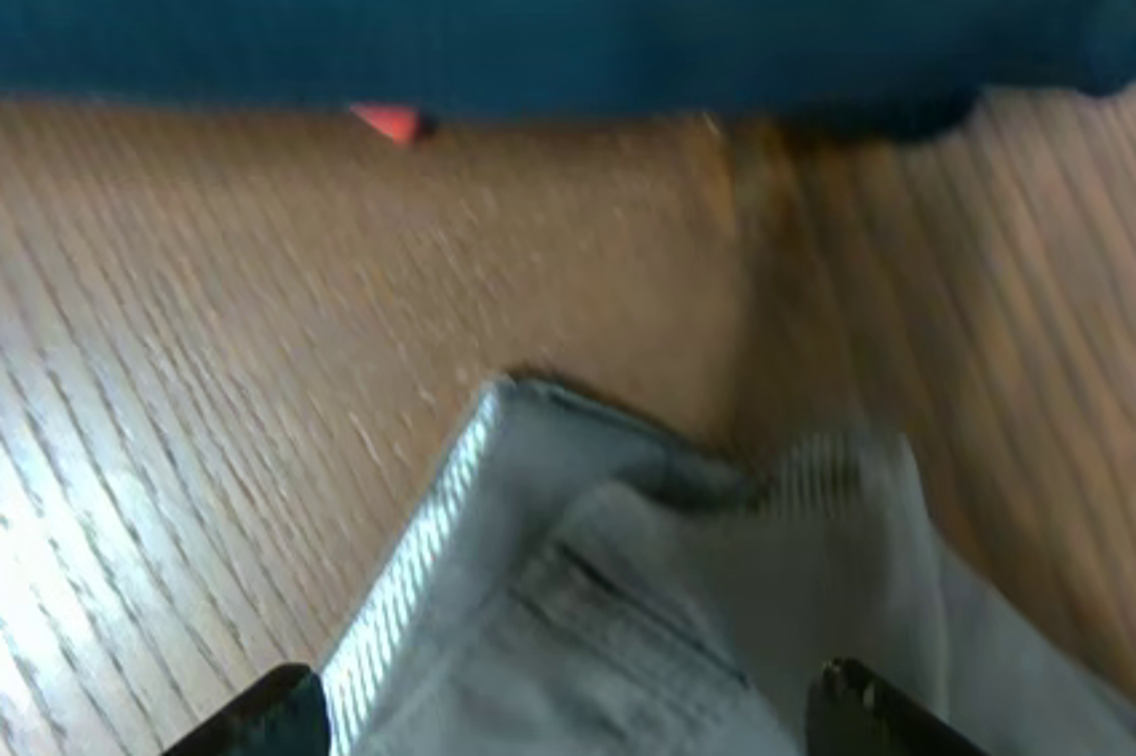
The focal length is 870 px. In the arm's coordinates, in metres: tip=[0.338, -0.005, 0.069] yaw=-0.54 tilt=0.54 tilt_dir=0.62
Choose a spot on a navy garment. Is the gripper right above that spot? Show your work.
Navy garment: pixel (506, 17)
Going straight down, the gripper lands at: (471, 585)
Error right in the image ≈ -0.009 m (measured in the arm's xy plane; from this camera angle, the point appears right of the landing spot)
Error up in the image ≈ 0.076 m
Image right, in the arm's axes = (cos(yaw), sin(yaw)) = (cos(-0.54), sin(-0.54)) = (0.858, -0.514)
Image up, in the arm's axes = (-sin(yaw), cos(yaw)) = (0.514, 0.858)
Move = error right * image right + error up * image up = -0.009 * (0.858, -0.514) + 0.076 * (0.514, 0.858) = (0.031, 0.070) m
New position = tip + move = (0.338, -0.005) + (0.031, 0.070) = (0.369, 0.065) m
Distance to move = sqrt(0.031^2 + 0.070^2) = 0.077 m
Lined up (within 0.02 m)? 0.077 >= 0.02, so no
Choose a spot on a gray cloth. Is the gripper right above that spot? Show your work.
Gray cloth: pixel (621, 599)
Going straight down, the gripper lands at: (471, 585)
Error right in the image ≈ 0.030 m
Error up in the image ≈ -0.003 m
Image right, in the arm's axes = (cos(yaw), sin(yaw)) = (cos(-0.54), sin(-0.54)) = (0.858, -0.514)
Image up, in the arm's axes = (-sin(yaw), cos(yaw)) = (0.514, 0.858)
Move = error right * image right + error up * image up = 0.030 * (0.858, -0.514) + (-0.003) * (0.514, 0.858) = (0.024, -0.018) m
New position = tip + move = (0.338, -0.005) + (0.024, -0.018) = (0.362, -0.023) m
Distance to move = sqrt(0.024^2 + (-0.018)^2) = 0.030 m
Lined up (within 0.02 m)? 0.030 >= 0.02, so no
